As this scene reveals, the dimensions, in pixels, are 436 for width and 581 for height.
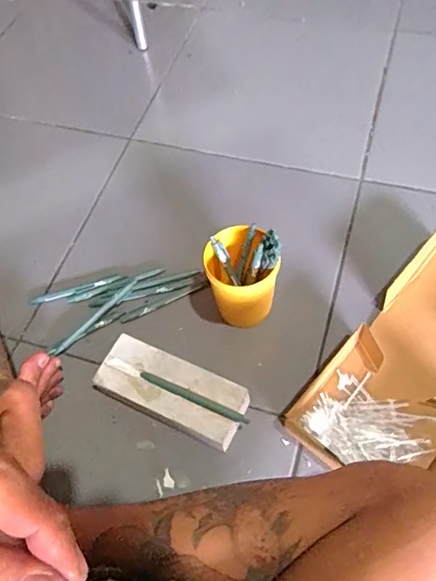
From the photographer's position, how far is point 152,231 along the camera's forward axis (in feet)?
2.372

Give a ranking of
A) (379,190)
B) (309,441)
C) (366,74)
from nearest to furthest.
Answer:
(309,441), (379,190), (366,74)

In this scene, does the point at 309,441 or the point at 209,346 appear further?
the point at 209,346

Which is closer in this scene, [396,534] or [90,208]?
[396,534]

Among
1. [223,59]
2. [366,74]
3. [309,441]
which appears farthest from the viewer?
[223,59]

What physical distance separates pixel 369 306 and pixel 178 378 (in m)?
0.274

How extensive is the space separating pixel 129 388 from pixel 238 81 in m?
0.627

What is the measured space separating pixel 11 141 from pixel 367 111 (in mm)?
624

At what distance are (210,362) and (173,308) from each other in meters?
0.092

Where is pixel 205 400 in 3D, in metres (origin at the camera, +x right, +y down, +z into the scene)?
(-0.015, 0.129, 0.555)

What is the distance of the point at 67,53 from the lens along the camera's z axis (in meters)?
0.931

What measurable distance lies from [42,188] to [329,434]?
23.27 inches

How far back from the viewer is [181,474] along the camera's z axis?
1.984 ft

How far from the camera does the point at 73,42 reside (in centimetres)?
94.2

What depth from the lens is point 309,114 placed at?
0.821m

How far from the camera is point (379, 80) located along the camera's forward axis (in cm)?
84.0

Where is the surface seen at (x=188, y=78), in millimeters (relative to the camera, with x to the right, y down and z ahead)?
(-56, -410, 915)

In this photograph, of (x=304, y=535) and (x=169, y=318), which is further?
(x=169, y=318)

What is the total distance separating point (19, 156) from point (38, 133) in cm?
5.6

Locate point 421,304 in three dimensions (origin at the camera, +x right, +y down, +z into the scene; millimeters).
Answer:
(270, 19, 626)

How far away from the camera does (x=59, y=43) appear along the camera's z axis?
94.2cm

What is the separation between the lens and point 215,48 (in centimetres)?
94.5

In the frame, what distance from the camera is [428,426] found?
551 mm
